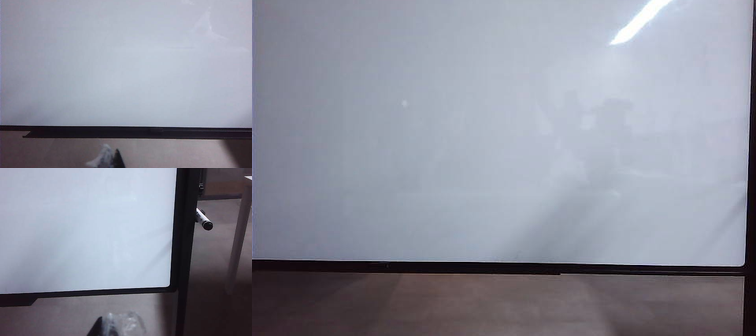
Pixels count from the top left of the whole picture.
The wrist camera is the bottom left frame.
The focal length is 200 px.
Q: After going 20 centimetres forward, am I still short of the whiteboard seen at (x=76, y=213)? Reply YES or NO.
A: YES.
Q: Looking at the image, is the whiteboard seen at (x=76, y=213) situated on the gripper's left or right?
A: Left.
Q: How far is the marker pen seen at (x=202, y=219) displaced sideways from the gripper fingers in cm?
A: 14 centimetres right.
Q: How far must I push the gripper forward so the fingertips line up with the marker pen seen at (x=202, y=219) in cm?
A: Approx. 26 centimetres.
